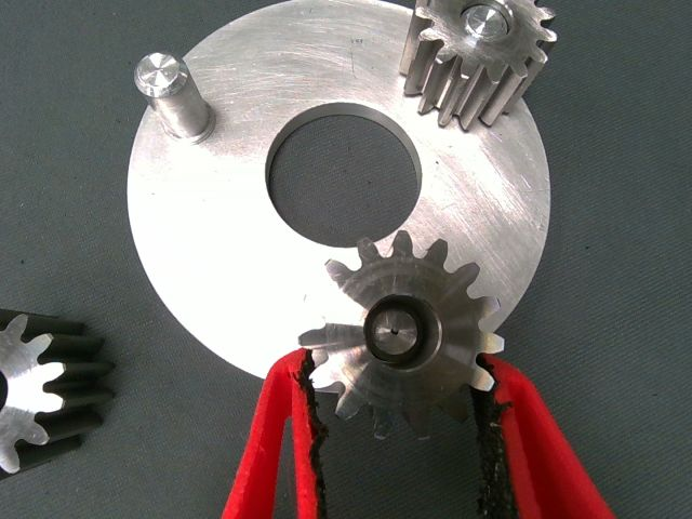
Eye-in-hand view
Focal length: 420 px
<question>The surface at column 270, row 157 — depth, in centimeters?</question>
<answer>14.0 cm</answer>
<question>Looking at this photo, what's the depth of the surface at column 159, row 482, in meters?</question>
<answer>0.120 m</answer>
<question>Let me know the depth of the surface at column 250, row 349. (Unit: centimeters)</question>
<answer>12.4 cm</answer>
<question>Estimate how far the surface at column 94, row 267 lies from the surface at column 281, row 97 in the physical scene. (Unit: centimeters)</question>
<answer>8.2 cm</answer>
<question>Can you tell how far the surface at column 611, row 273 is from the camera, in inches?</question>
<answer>5.6 in</answer>
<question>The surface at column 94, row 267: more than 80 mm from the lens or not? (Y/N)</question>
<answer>Y</answer>
